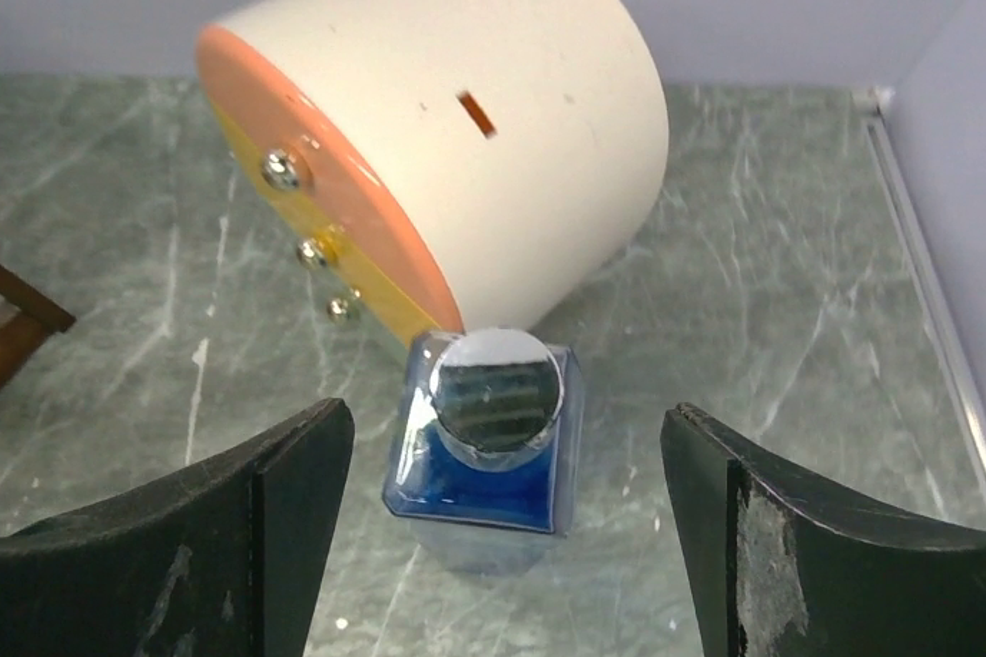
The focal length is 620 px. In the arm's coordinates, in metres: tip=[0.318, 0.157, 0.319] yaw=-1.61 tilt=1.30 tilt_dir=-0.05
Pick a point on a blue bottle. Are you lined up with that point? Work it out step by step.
Blue bottle: at (482, 461)
Where the gripper would land if it went straight down: (506, 422)
Error right in the picture ≈ -0.006 m
Error up in the picture ≈ -0.005 m
Picture right, in the arm's axes = (cos(yaw), sin(yaw)) = (cos(-1.61), sin(-1.61)) = (-0.039, -0.999)
Picture up, in the arm's axes = (-sin(yaw), cos(yaw)) = (0.999, -0.039)
Move = error right × picture right + error up × picture up = -0.006 × (-0.039, -0.999) + (-0.005) × (0.999, -0.039) = (-0.005, 0.006) m
New position = tip + move = (0.318, 0.157) + (-0.005, 0.006) = (0.313, 0.163) m
Length of the move = √((-0.005)² + 0.006²) = 0.008 m
Lined up (within 0.02 m)? 0.008 < 0.02, so yes
